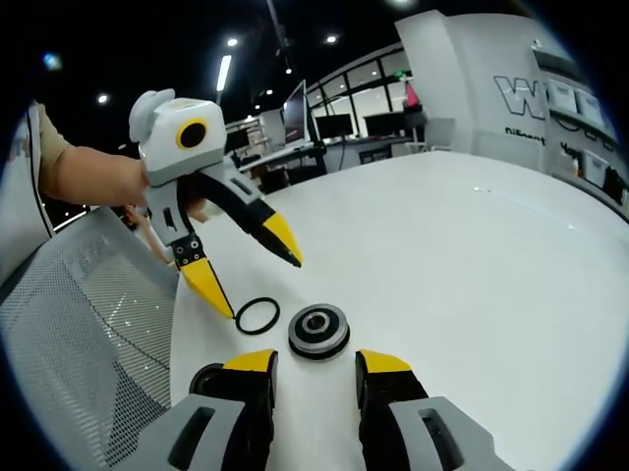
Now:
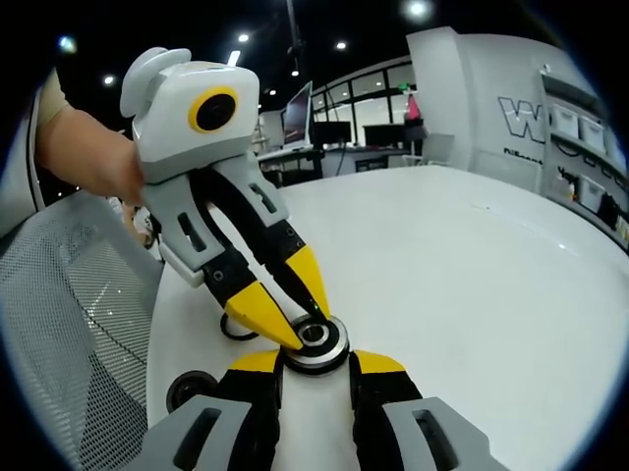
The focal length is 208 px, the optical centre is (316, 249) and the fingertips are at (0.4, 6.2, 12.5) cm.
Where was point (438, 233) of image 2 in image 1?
[439, 220]
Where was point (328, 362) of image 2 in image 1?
[330, 346]
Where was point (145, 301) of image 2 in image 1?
[162, 310]
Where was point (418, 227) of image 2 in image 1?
[419, 216]
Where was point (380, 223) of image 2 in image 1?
[382, 215]
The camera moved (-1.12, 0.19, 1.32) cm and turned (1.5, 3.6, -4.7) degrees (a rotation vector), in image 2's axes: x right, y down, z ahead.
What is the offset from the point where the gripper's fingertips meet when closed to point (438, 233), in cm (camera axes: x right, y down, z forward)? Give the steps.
Match in image 1: (439, 220)
Lens distortion: large, but it has little effect on this depth
With the camera's turn undone = (439, 220) rotated by (-1.5, -3.6, 4.7) degrees = (423, 236)
Disparity in x = 423 − 438 = -15 px
Pixels from centre = 423 − 316 = 107 px
Depth = (focal length × move right − pixels from centre × move ahead) ÷ disparity = (208 × (-1.12) − 107 × 1.32) ÷ (-15) = (-232.96 − 141.24) ÷ (-15) = -374.2 ÷ (-15) = 24.9 cm
Right of the camera ≈ 16.7 cm
Down from the camera ≈ -2.3 cm
From the fingertips = (right, down, depth) − fingertips = (16.7, -2.3, 24.9) − (0.4, 6.2, 12.5) = (16.3, -8.5, 12.4) cm
Between the fingers? no
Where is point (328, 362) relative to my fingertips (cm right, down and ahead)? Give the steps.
Match in image 1: (330, 346)
Lens distortion: too large to triangulate
Depth by eye ≈ 10.7 cm
Right of the camera ≈ 0.7 cm
Down from the camera ≈ 6.5 cm
From the fingertips = (right, down, depth) − fingertips = (0.7, 6.5, 10.7) − (0.4, 6.2, 12.5) = (0.3, 0.3, -1.8) cm
Between the fingers? yes
